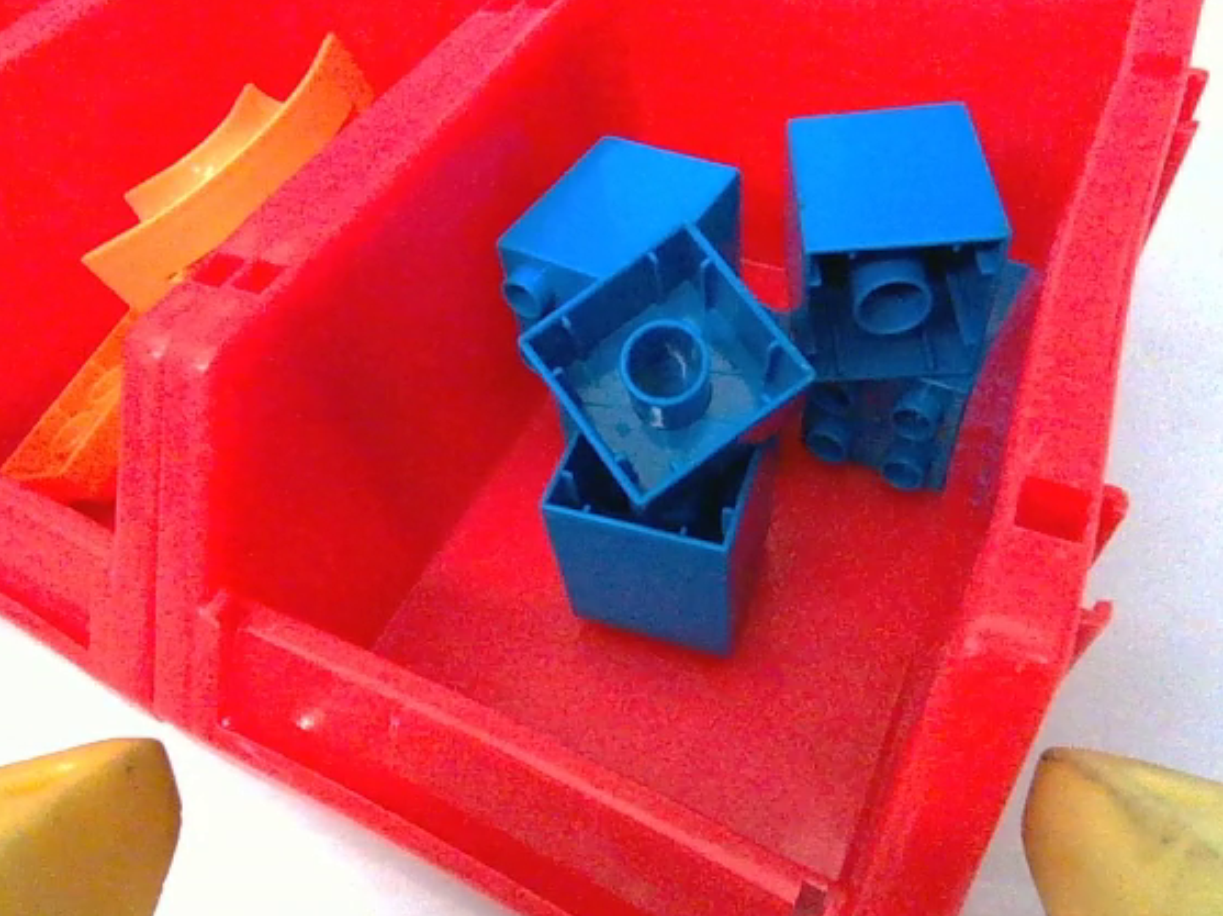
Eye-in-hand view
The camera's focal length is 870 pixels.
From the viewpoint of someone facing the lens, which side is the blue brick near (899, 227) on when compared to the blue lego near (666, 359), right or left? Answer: Left
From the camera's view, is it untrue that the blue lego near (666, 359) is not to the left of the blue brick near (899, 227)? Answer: Yes
